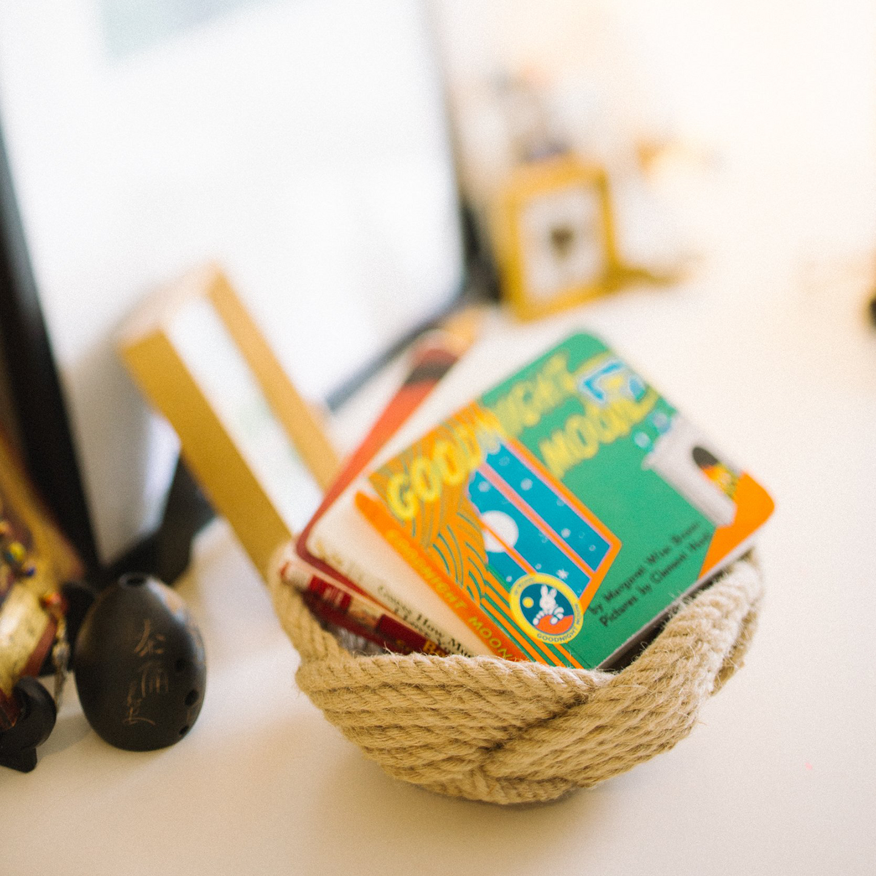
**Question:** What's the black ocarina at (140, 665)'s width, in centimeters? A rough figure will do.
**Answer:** 6 cm.

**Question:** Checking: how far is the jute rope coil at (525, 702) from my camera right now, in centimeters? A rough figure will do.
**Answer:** 47 cm.

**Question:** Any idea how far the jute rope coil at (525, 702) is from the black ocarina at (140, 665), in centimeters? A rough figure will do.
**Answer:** 17 cm.

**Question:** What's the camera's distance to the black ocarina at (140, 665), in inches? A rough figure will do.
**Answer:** 21 in.

